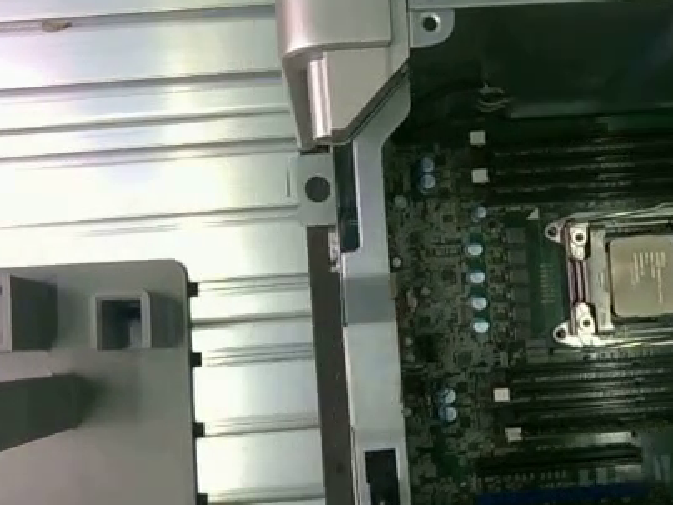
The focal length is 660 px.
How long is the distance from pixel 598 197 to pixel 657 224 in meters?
0.03

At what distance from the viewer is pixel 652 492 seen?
1.085 feet

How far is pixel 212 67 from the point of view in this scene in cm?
39.3

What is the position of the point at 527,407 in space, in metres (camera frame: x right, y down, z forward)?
(0.102, 0.083, 0.345)

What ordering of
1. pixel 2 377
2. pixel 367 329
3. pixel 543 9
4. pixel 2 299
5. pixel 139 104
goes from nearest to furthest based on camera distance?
pixel 367 329, pixel 543 9, pixel 2 299, pixel 2 377, pixel 139 104

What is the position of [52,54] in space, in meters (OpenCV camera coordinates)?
(-0.164, -0.114, 0.395)

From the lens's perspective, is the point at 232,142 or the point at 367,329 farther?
the point at 232,142

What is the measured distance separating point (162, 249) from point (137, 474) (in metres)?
0.13

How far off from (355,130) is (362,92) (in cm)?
1.3

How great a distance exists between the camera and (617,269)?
350 mm

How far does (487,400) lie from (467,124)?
151 millimetres

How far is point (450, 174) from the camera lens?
1.195 ft

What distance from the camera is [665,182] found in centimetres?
36.1

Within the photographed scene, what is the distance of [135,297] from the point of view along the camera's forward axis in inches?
13.12

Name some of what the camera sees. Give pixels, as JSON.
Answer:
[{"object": "grey holder tray", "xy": [14, 452]}]

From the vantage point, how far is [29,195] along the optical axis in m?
0.39

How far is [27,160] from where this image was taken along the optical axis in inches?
15.26

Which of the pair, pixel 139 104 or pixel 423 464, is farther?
pixel 139 104
